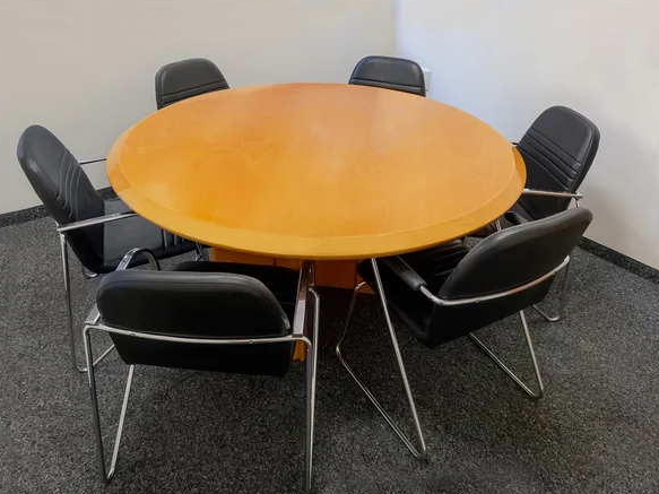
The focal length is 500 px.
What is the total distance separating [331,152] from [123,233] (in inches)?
33.0

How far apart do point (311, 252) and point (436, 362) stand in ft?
3.09

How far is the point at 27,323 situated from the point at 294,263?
1.15 meters

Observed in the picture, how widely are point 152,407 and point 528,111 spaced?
7.70ft

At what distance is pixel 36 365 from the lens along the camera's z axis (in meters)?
1.88

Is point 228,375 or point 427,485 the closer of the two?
point 427,485

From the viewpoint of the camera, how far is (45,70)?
254 centimetres

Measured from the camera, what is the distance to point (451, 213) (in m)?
1.37

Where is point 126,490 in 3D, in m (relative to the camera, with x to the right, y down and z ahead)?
(-0.60, 0.72, 1.47)

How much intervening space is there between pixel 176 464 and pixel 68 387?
22.0 inches

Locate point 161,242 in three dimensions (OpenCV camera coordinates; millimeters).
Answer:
(-612, -17, 1805)

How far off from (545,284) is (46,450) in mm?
1626

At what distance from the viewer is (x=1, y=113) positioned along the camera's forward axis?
2.51m

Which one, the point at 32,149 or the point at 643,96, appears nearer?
the point at 32,149

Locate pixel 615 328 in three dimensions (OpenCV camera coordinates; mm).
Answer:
(1202, 342, 2080)

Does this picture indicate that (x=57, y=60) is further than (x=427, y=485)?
Yes

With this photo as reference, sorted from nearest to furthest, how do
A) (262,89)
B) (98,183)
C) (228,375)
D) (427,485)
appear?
(427,485)
(228,375)
(262,89)
(98,183)

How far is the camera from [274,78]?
3199 millimetres

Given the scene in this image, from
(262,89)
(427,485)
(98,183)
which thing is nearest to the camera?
(427,485)

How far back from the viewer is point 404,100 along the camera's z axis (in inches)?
88.7

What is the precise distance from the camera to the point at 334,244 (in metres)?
1.24

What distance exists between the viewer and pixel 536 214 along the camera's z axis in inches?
79.0

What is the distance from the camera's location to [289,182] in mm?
1499
